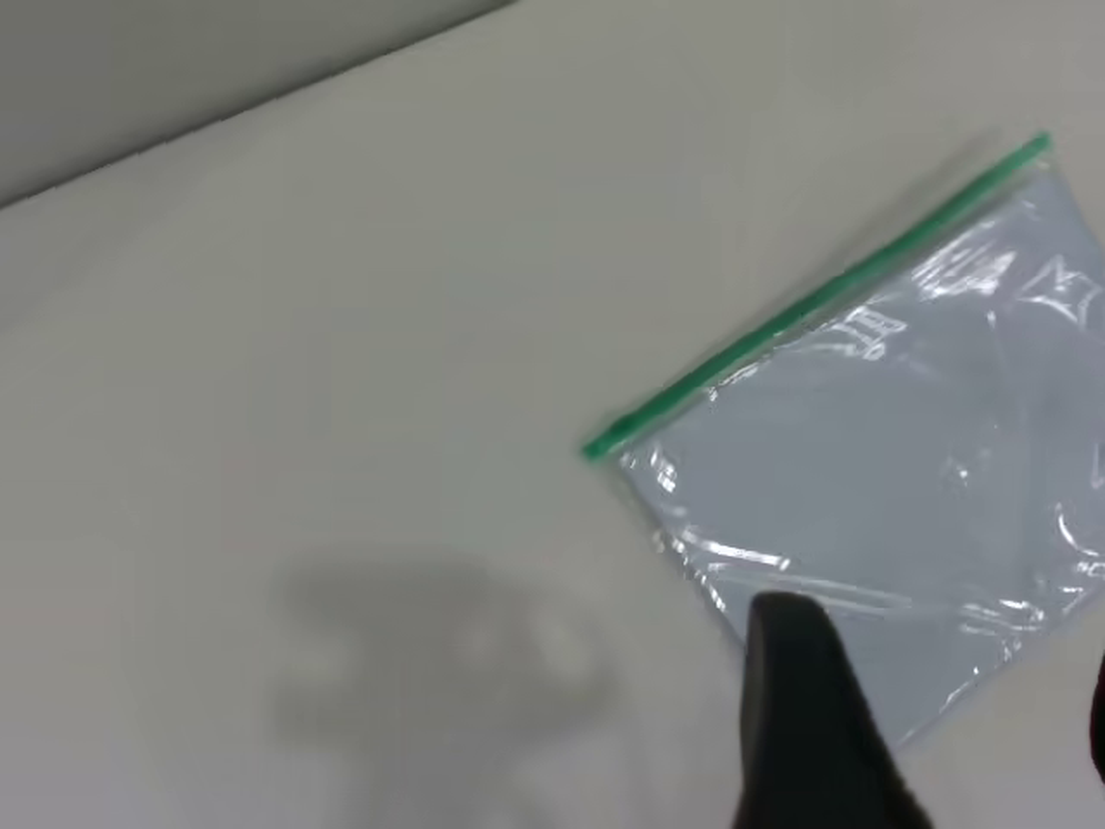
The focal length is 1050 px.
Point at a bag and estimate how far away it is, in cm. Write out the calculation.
Position in the image: (898, 499)
Edges: (813, 291), (1044, 629)
Apparent size = √((1044 − 813)² + (629 − 291)²) = 409 px
Actual size ≈ 23.0 cm
Distance = focal length × actual size / apparent size = 1050 × 23.0 / 409 = 59.0 cm
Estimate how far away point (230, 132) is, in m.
0.615
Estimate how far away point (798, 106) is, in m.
0.649
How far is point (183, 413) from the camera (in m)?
0.583
